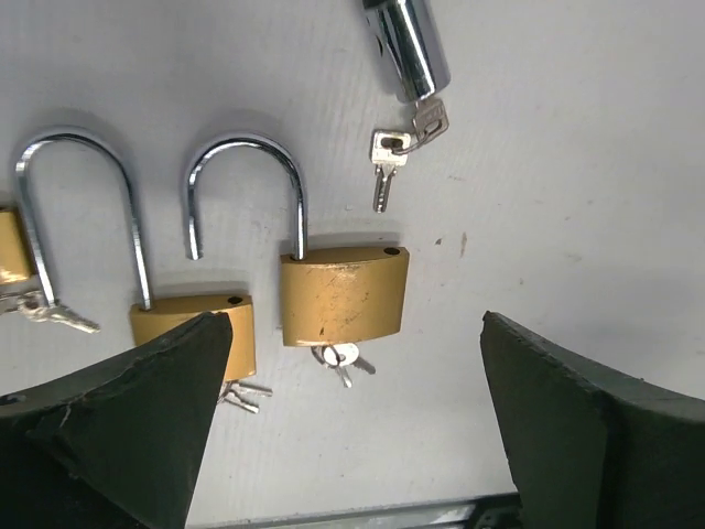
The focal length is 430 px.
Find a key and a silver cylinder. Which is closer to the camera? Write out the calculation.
Key: pixel (388, 142), depth ≈ 20.6 cm
Silver cylinder: pixel (402, 24), depth ≈ 16.4 cm
Comparison: 16.4 < 20.6
Answer: silver cylinder
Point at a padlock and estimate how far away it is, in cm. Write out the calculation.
Pixel: (15, 265)
Endpoints: (16, 212), (16, 282)
Apparent size = 282 − 212 = 70 px
Real size ≈ 3.0 cm
Distance from the camera = focal length × real size / apparent size = 430 × 3.0 / 70 = 18.4 cm
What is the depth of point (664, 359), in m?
0.366
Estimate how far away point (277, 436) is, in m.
0.279
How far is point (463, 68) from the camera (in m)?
0.201
